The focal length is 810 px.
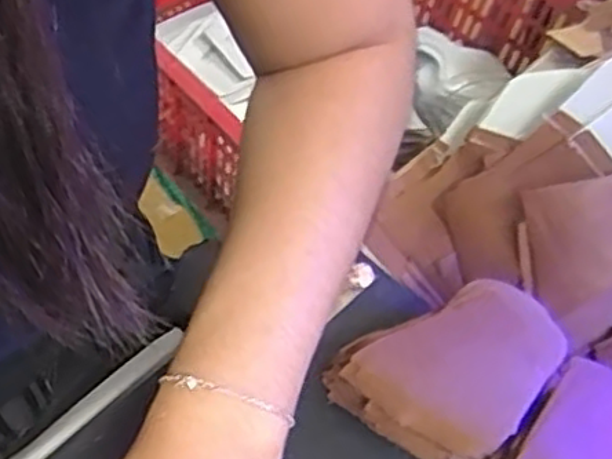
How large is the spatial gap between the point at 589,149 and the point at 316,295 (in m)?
0.19

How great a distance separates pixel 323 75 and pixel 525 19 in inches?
25.65

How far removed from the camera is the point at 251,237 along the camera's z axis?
334 mm

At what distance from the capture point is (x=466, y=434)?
33.0cm

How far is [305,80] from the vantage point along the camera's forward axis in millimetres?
361

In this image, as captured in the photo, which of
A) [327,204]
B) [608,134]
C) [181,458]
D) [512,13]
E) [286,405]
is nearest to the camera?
[181,458]

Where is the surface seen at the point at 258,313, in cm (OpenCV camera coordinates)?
(-1.9, 3.3, 31.4)

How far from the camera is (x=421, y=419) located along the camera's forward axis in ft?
1.09

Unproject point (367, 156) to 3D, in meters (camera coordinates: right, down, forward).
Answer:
(0.025, -0.031, 0.354)

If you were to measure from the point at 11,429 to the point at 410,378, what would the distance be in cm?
18.7

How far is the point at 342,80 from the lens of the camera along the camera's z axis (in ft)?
1.17

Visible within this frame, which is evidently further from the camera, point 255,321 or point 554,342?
point 554,342

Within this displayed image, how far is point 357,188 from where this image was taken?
0.35 meters

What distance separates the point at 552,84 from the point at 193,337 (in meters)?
0.29

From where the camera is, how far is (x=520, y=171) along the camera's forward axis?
1.485 ft

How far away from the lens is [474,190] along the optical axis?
461mm

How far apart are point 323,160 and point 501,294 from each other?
100 mm

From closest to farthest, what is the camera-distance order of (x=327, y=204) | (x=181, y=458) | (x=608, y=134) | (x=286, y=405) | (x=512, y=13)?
(x=181, y=458), (x=286, y=405), (x=327, y=204), (x=608, y=134), (x=512, y=13)

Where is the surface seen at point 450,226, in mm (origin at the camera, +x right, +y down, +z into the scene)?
(78, -1, 464)

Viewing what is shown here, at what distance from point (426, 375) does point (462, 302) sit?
4.2 cm

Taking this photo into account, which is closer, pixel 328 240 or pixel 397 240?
pixel 328 240

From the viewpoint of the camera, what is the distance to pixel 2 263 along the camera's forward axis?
22.2 centimetres

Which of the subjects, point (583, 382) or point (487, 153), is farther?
point (487, 153)
